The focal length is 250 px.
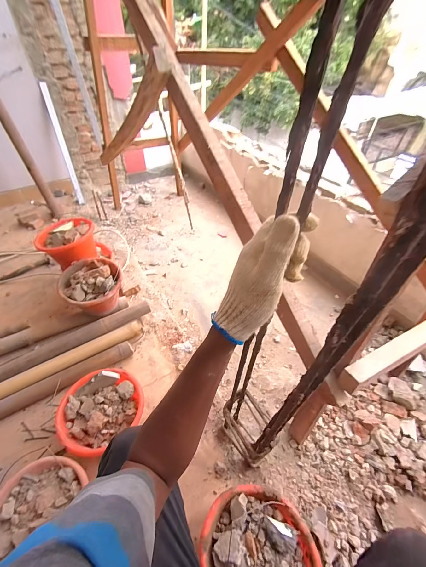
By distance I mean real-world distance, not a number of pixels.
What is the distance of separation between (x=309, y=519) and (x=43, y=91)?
2.292m

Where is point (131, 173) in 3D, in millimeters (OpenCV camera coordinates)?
(-667, -880, 2042)

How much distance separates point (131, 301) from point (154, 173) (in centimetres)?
141.3

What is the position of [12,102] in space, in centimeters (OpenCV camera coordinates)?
(-105.1, -94.1, 131.0)

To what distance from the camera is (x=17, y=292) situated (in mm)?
1121

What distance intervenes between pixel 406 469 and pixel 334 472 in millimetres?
224

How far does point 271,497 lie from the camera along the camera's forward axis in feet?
1.805

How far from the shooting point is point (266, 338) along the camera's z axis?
1.153 metres

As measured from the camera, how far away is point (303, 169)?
55.15 inches

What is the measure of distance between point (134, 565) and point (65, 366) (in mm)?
803

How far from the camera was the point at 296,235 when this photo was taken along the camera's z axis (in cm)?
24.9

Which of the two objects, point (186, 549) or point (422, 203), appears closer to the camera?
point (422, 203)

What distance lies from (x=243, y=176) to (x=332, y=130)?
59.56 inches

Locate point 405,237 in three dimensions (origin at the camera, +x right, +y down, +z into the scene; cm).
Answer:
(11.6, -2.7, 16.2)

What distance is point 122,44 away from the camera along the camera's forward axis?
1.277 m

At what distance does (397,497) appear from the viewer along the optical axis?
29.32 inches

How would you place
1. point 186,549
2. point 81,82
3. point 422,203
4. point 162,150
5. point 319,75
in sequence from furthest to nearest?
point 162,150 → point 81,82 → point 186,549 → point 319,75 → point 422,203

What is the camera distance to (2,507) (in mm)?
494

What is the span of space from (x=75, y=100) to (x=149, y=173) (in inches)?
25.72

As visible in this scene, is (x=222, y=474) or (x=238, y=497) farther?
(x=222, y=474)

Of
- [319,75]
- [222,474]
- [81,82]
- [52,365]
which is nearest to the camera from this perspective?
[319,75]

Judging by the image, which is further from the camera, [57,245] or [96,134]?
[96,134]

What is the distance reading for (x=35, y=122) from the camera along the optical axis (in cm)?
145.3
